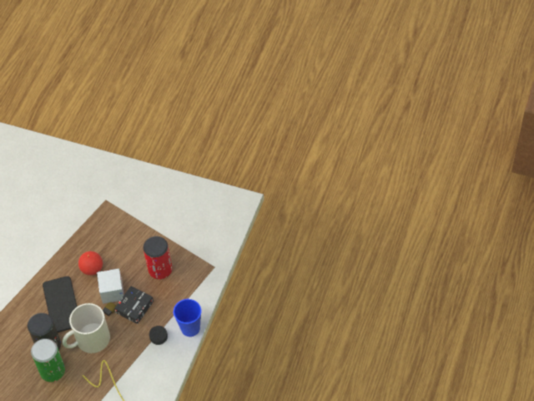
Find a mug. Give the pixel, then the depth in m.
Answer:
(88, 328), 3.246 m

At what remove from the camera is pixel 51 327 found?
10.240ft

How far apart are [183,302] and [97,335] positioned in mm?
236

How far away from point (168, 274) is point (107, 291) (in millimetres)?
179

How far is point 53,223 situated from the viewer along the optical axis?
3.441 metres

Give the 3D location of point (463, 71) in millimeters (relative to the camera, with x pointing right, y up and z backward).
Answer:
(723, 474, -4544)

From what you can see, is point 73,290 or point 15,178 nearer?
point 73,290

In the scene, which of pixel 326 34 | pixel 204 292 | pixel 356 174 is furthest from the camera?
pixel 326 34

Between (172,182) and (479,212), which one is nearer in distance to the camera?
(172,182)

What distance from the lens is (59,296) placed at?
3.298 meters

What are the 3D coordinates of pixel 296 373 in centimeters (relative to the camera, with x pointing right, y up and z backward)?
(9.3, -54.2, -388.6)

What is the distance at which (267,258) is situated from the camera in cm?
412.6

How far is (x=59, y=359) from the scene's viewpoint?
10.224ft

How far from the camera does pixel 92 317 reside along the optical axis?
3.225 m

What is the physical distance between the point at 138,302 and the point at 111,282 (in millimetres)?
90

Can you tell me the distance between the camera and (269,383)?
12.692 ft

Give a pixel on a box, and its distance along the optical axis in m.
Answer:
[133, 305], 3.252 m

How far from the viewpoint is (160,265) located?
326.4cm

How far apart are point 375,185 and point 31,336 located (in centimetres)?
154.8
